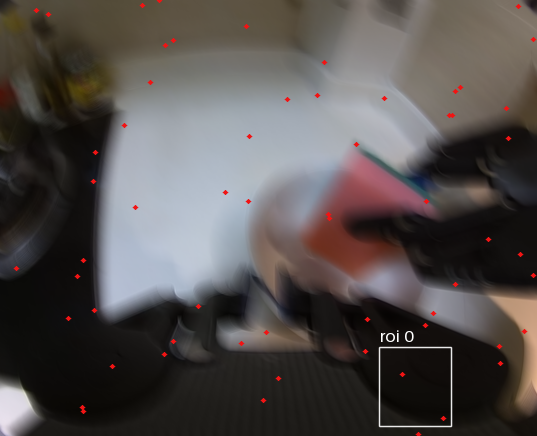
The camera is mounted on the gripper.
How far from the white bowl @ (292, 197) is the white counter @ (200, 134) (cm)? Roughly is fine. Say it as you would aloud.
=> eighteen centimetres
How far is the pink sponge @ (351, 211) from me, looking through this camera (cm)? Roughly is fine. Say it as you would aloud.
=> eighteen centimetres
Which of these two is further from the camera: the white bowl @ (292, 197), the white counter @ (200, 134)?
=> the white counter
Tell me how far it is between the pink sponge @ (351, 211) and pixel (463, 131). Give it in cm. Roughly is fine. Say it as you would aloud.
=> thirty centimetres
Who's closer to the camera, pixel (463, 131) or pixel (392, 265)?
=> pixel (392, 265)
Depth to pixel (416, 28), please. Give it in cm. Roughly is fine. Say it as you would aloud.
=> twenty-nine centimetres
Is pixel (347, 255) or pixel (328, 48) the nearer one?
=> pixel (347, 255)
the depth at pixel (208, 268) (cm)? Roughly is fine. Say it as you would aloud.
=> twenty-three centimetres
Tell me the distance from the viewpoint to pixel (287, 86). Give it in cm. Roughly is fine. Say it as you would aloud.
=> forty-two centimetres
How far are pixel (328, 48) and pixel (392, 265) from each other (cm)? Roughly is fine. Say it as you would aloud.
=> thirty-seven centimetres
